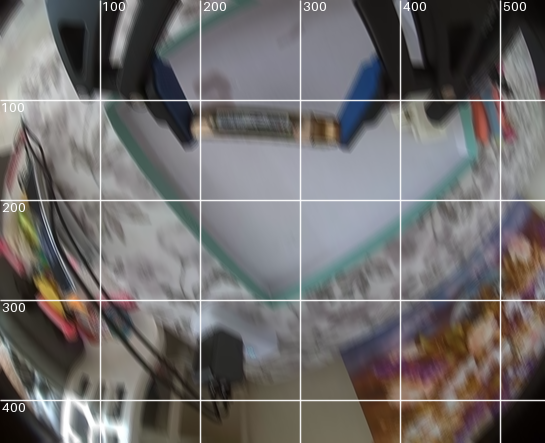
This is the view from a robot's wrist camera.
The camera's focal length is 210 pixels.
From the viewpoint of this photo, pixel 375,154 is 6.7 in away.
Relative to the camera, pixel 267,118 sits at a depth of 3.9 in.
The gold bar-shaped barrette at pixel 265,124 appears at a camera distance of 3.9 in.
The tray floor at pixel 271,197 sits 7.0 in from the camera.
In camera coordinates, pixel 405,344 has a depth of 9.4 in.
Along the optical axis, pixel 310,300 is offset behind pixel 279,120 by 5.2 in.
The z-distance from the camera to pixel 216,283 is 8.3 in.
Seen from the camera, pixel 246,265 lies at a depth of 7.6 in.
